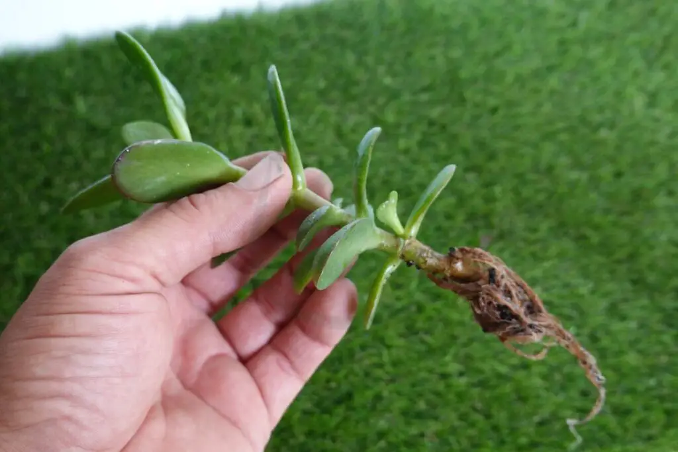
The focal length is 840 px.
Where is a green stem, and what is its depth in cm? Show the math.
Position in the image: (389, 241)
Edge pixels: (245, 170), (464, 276)
Size in the image = √((464 - 245)² + (276 - 170)²) = 243 px
Physical size ≈ 7.4 cm
Depth = focal length · physical size / size in the image = 840 · 7.4 / 243 = 25.6 cm
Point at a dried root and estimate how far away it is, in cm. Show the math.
Position in the image: (513, 312)
Edge pixels: (448, 253), (604, 398)
Size in the image = √((604 - 448)² + (398 - 253)²) = 213 px
Physical size ≈ 6.6 cm
Depth = focal length · physical size / size in the image = 840 · 6.6 / 213 = 26.0 cm
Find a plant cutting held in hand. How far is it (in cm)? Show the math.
Position in the image: (356, 223)
Edge pixels: (124, 125), (604, 382)
Size in the image = √((604 - 124)² + (382 - 125)²) = 544 px
Physical size ≈ 16.1 cm
Depth = focal length · physical size / size in the image = 840 · 16.1 / 544 = 24.9 cm
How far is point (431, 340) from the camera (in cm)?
31.1
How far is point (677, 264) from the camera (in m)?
0.32
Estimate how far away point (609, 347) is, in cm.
31.1
